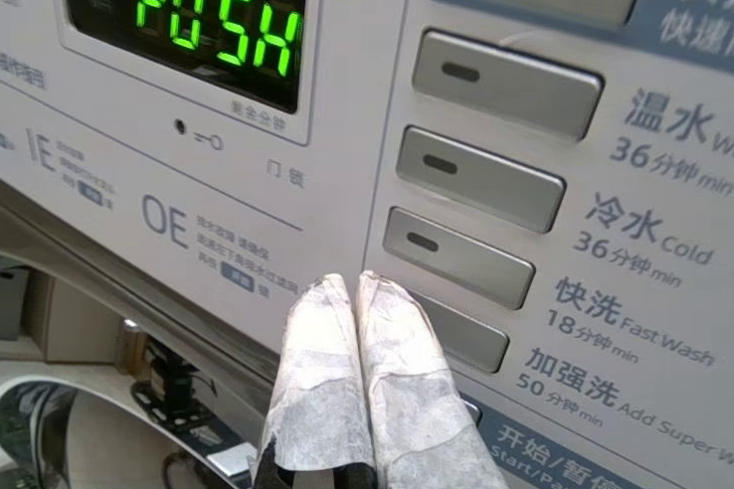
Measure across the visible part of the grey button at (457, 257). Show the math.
Physical size ≈ 3.4 cm
Edge pixels: (387, 225), (527, 289)
Size in pixels = √((527 − 387)² + (289 − 225)²) = 154 px
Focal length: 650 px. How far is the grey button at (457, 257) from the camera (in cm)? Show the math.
Distance from the camera = focal length × physical size ÷ size in pixels = 650 × 3.4 ÷ 154 = 14.4 cm
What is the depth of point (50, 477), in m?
0.501
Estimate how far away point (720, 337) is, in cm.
11.7
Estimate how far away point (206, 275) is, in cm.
19.8
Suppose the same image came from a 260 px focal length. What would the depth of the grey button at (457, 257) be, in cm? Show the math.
Distance from the camera = focal length × physical size ÷ size in pixels = 260 × 3.4 ÷ 154 = 5.7 cm
